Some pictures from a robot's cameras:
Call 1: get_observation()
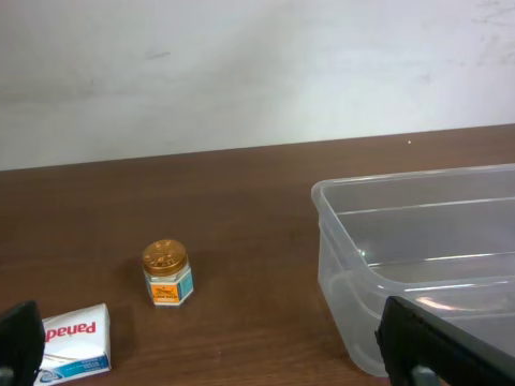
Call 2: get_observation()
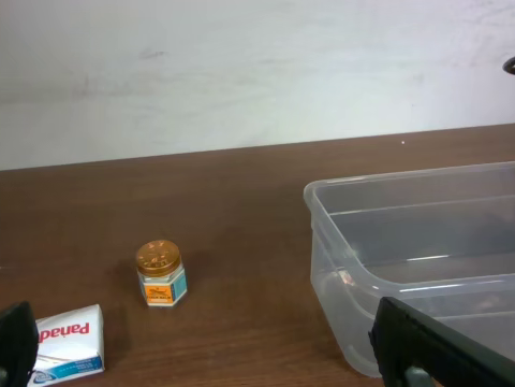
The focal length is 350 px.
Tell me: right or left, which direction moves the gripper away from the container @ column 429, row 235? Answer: left
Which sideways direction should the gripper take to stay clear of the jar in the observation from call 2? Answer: right
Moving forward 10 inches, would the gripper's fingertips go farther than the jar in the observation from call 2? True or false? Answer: true
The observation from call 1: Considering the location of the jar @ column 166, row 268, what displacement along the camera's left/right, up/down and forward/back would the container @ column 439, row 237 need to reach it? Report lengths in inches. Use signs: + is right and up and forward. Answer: (-9.9, -0.8, -1.3)
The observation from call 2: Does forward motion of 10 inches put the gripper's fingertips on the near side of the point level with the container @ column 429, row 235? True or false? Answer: false
